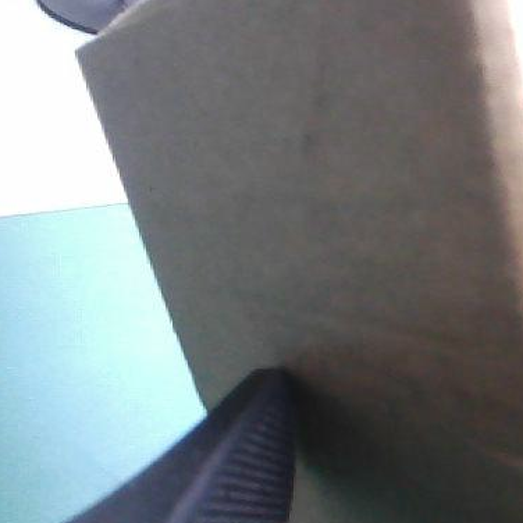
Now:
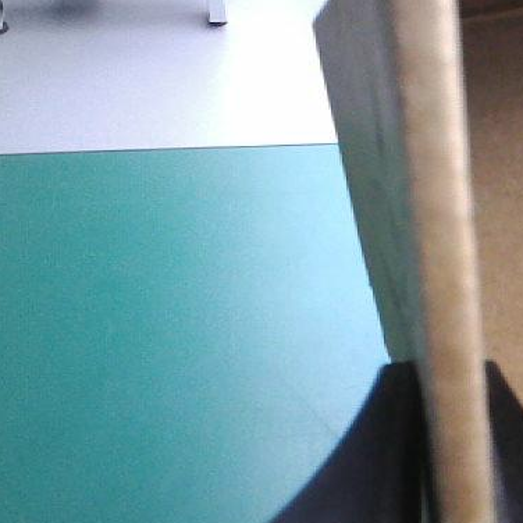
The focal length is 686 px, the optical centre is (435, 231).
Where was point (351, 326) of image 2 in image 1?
[151, 376]
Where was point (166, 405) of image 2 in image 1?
out of view
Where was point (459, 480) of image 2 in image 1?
moved
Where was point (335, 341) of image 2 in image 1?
[136, 392]
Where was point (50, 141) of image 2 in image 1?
out of view
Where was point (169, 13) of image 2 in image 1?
out of view
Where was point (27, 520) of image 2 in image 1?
out of view
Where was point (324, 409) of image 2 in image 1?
[129, 456]
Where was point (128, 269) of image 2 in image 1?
out of view
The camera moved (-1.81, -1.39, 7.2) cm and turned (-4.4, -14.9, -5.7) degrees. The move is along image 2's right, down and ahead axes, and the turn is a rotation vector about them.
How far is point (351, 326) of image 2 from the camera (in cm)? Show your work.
In image 1: (151, 376)
Lens distortion: small
Without the rotation = (151, 376) rotated by (4.4, 14.9, 5.7) degrees = (336, 295)
Disparity in y = 295 - 326 = -31 px
Pixels from centre = 295 - 231 = 64 px
Depth = (focal length * move down - pixels from centre * move ahead) / disparity = (686 * (-1.39) - 64 * 7.2) / (-31) = (-953.54 - 460.8) / (-31) = -1414.34 / (-31) = 45.6 cm
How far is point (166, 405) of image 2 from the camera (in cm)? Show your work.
In image 1: out of view, so can't triangulate
Depth by eye: about 40.5 cm
